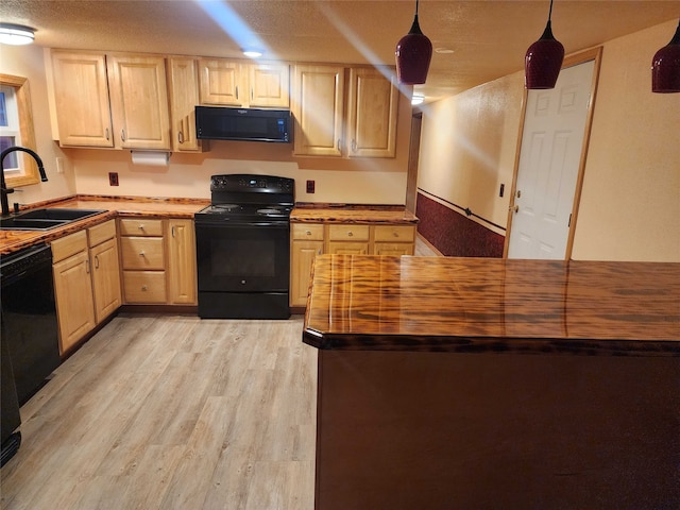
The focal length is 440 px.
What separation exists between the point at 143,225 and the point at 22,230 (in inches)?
36.1

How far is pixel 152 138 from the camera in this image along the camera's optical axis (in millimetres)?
3561

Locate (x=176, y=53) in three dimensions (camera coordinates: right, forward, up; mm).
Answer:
(-1271, 3404, 1569)

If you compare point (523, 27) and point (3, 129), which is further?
point (3, 129)

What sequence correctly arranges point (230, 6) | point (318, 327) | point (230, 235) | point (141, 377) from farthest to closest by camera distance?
point (230, 235), point (141, 377), point (230, 6), point (318, 327)

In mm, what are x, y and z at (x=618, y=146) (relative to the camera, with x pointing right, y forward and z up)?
(1611, 2523, 629)

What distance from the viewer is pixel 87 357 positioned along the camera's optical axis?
9.57ft

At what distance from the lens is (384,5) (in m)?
2.06

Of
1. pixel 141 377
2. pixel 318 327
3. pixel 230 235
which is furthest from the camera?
pixel 230 235

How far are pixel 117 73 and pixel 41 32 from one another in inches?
25.2

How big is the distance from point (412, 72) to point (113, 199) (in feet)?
11.1

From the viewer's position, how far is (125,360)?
2898 mm

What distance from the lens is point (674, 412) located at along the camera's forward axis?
1222 millimetres

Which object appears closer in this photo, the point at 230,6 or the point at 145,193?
the point at 230,6

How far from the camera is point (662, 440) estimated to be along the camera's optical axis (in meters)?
1.25

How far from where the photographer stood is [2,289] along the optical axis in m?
2.13

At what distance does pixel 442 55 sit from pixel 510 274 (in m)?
2.15

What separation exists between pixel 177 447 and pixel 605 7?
285 cm

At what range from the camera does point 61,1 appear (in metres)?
2.15

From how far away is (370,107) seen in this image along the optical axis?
11.7 ft

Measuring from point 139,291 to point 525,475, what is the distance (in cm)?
318

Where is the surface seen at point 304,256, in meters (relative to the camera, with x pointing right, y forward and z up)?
(-0.29, 3.54, -0.01)

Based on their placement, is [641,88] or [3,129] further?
[3,129]
